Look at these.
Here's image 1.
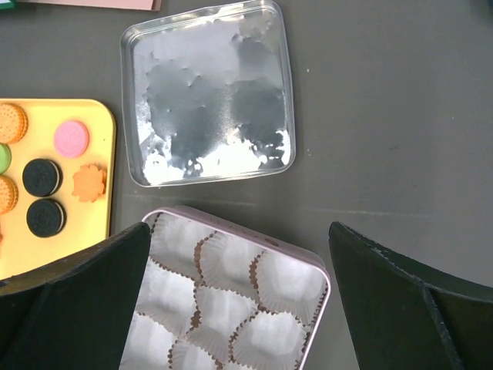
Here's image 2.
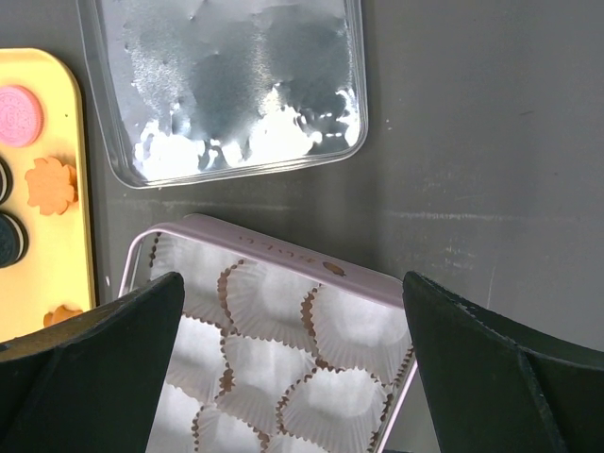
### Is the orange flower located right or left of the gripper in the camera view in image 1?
Left

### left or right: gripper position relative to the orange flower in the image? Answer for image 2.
Right

